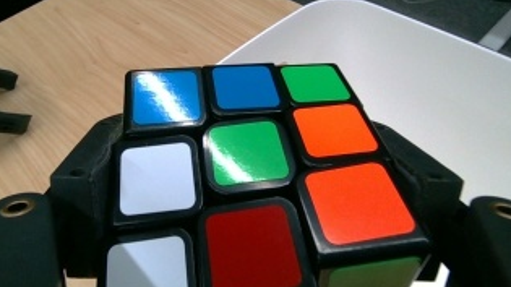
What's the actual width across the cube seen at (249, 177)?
approx. 2.0 centimeters

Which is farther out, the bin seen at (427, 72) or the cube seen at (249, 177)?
the bin

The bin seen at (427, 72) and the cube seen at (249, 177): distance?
approx. 22.2 centimeters

